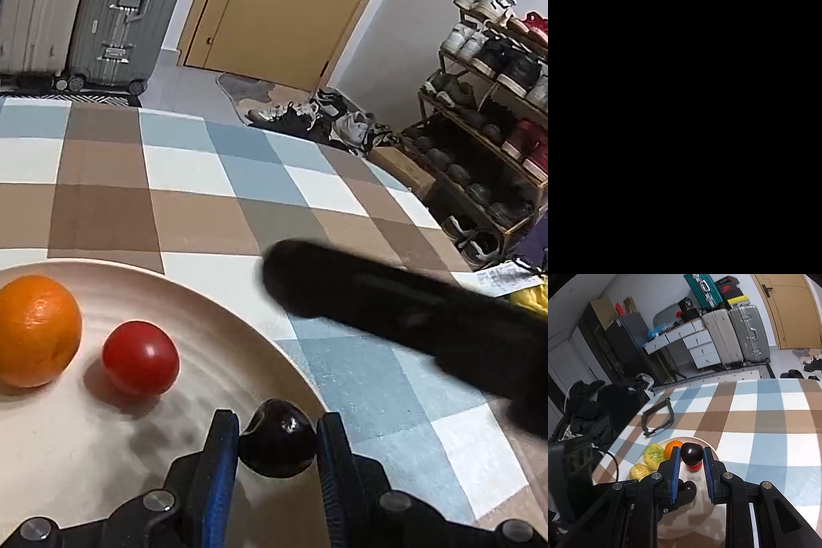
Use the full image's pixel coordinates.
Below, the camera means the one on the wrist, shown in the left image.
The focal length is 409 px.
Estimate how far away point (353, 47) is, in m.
1.986
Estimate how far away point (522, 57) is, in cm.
98.1
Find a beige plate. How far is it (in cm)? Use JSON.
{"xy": [89, 465], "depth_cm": 13.3}
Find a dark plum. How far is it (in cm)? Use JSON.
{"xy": [281, 455], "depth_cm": 12.1}
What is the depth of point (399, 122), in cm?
184.0
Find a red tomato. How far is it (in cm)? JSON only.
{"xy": [140, 358], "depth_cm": 14.4}
